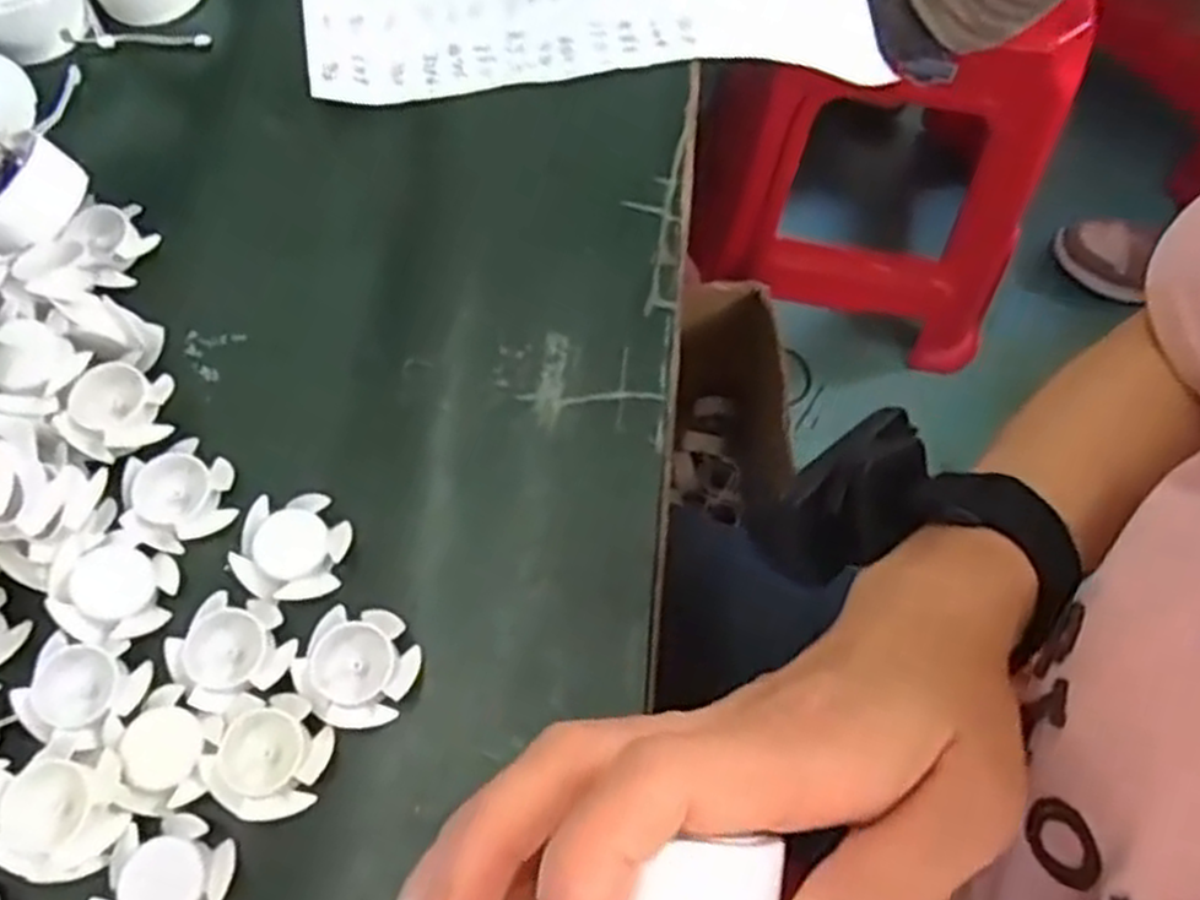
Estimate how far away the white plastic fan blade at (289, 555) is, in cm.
35.5
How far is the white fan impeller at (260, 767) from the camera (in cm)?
32.5
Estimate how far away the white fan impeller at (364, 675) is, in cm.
33.6
